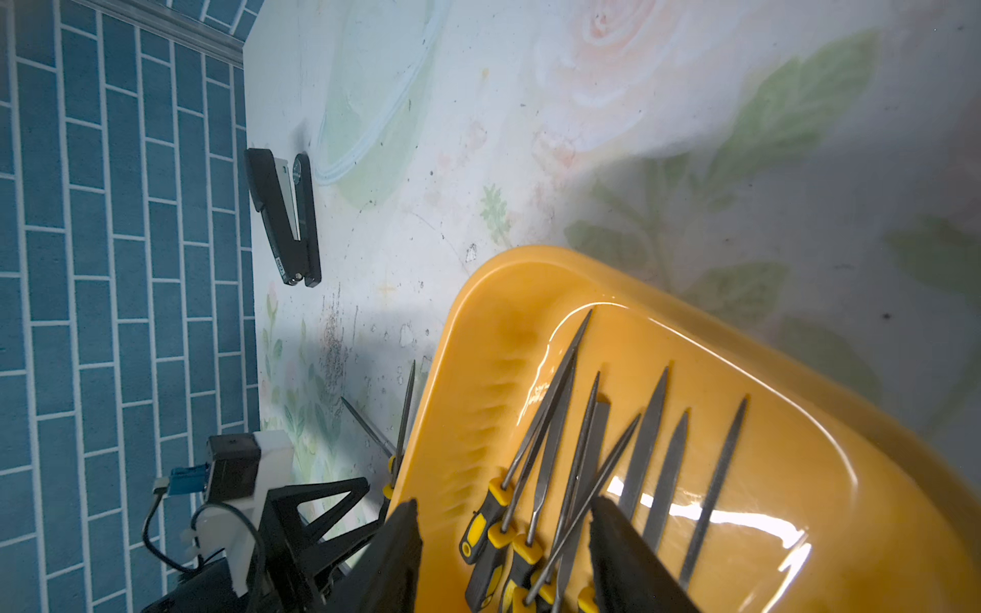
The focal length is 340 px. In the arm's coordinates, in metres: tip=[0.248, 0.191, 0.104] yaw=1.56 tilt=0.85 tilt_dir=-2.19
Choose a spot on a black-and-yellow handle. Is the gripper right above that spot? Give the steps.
Black-and-yellow handle: at (488, 516)
Where the gripper would land: (631, 429)
Offset right in the image: about -0.081 m
Offset up in the image: about -0.065 m
Image right, in the arm's axes = (cos(yaw), sin(yaw)) = (cos(1.56), sin(1.56)) = (0.011, 1.000)
Image up, in the arm's axes = (-sin(yaw), cos(yaw)) = (-1.000, 0.011)
Move = offset right * image right + offset up * image up = -0.081 * (0.011, 1.000) + (-0.065) * (-1.000, 0.011) = (0.064, -0.082) m
Target = tip + move = (0.248, 0.191) + (0.064, -0.082) = (0.312, 0.109) m
Length of the move = sqrt(0.064^2 + (-0.082)^2) = 0.104 m
Lined up (within 0.02 m)? 0.104 >= 0.02, so no
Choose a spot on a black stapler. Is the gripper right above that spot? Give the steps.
Black stapler: at (274, 184)
Where the gripper would land: (631, 429)
Offset right in the image: about -0.393 m
Offset up in the image: about 0.186 m
Image right, in the arm's axes = (cos(yaw), sin(yaw)) = (cos(1.56), sin(1.56)) = (0.011, 1.000)
Image up, in the arm's axes = (-sin(yaw), cos(yaw)) = (-1.000, 0.011)
Move = offset right * image right + offset up * image up = -0.393 * (0.011, 1.000) + 0.186 * (-1.000, 0.011) = (-0.190, -0.391) m
Target = tip + move = (0.248, 0.191) + (-0.190, -0.391) = (0.058, -0.200) m
Length of the move = sqrt((-0.190)^2 + (-0.391)^2) = 0.435 m
Lined up (within 0.02 m)? 0.435 >= 0.02, so no
